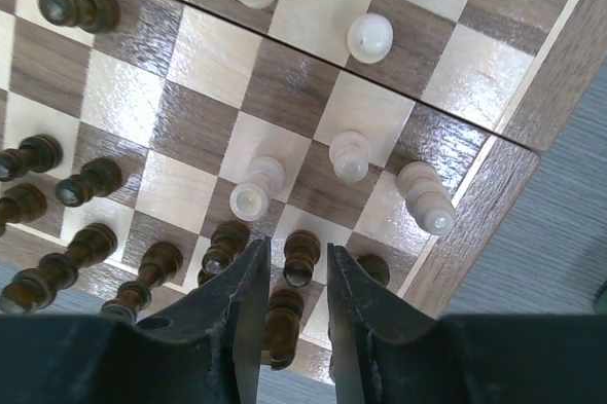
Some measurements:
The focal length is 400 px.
Question: If you push the dark pawn at pixel (x=38, y=154) toward the centre of the photo, on which side of it are you, left or right?
A: right B: left
Answer: B

Question: If the wrist turned the camera away from the dark pawn at pixel (x=38, y=154), would it be turning left or right?
A: right B: left
Answer: A

Question: If the photo is rotated 90 degrees clockwise, which ends up farther right: the dark pawn at pixel (x=38, y=154) or the dark brown rook at pixel (x=33, y=288)?
A: the dark pawn B: the dark brown rook
Answer: A

Question: Which half of the photo, left or right, would you crop off to keep the dark brown rook at pixel (x=33, y=288)?
A: right B: left
Answer: A

Question: Turn the image upside down: which of the dark pawn at pixel (x=38, y=154) or the dark brown rook at pixel (x=33, y=288) would now appear higher?
A: the dark pawn B: the dark brown rook
Answer: B

